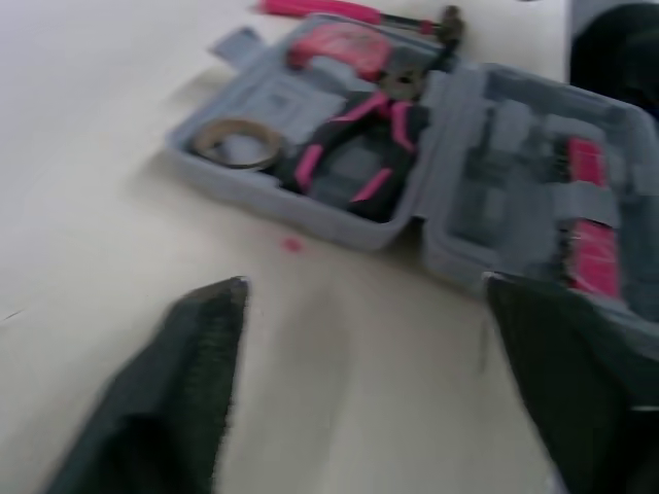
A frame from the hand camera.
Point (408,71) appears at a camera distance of 26.7 centimetres.
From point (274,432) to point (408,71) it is 23.3 centimetres.
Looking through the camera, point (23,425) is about 12.7 centimetres away.
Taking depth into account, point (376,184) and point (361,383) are 8.6 centimetres apart.
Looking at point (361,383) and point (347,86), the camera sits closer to point (361,383).
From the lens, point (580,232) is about 17.6 centimetres away.
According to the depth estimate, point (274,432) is 13.2 centimetres from the camera.
